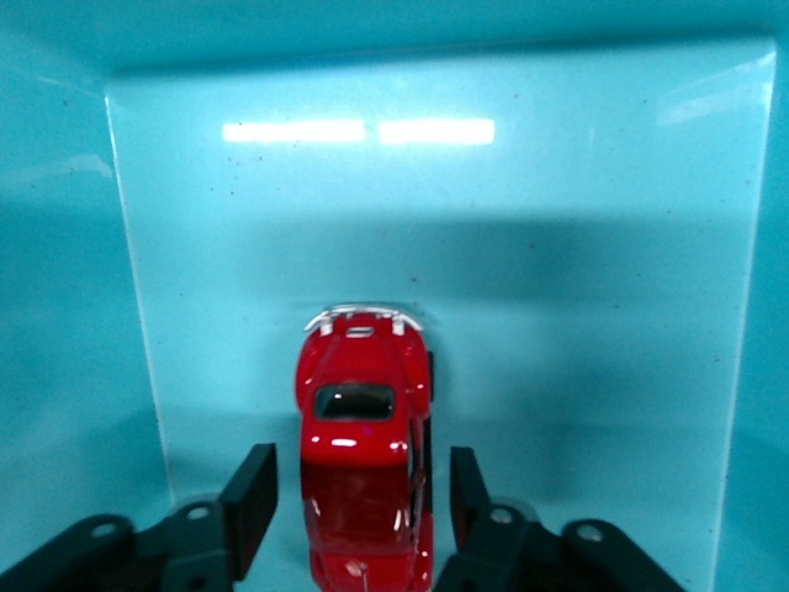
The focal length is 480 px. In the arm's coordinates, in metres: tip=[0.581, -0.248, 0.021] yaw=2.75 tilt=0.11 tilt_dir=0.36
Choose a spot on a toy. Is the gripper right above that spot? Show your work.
Toy: pixel (365, 433)
Going straight down, the gripper lands at: (366, 471)
Offset right in the picture ~ 0.003 m
Offset up in the picture ~ 0.025 m
Picture right, in the arm's axes = (cos(yaw), sin(yaw)) = (cos(2.75), sin(2.75)) = (-0.924, 0.382)
Picture up, in the arm's axes = (-sin(yaw), cos(yaw)) = (-0.382, -0.924)
Move = offset right * picture right + offset up * picture up = 0.003 * (-0.924, 0.382) + 0.025 * (-0.382, -0.924) = (-0.012, -0.022) m
Target = tip + move = (0.581, -0.248) + (-0.012, -0.022) = (0.569, -0.270) m
Length of the move = sqrt((-0.012)**2 + (-0.022)**2) = 0.025 m
Lined up (within 0.02 m)? 0.025 >= 0.02, so no
